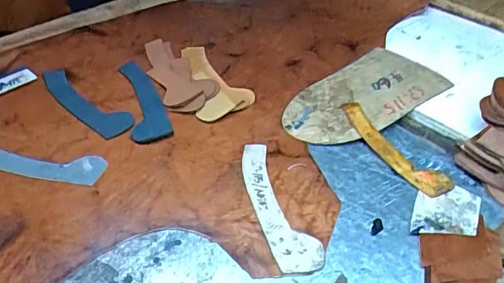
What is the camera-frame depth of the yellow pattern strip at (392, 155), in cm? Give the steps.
Edges: (342, 108), (447, 192)
True size across the line of sight ≈ 19.2 cm
Size in pixels = √((447 - 342)² + (192 - 108)²) = 134 px
Focal length ≈ 460 px
Depth = focal length · true size / size in pixels = 460 · 19.2 / 134 = 65.9 cm
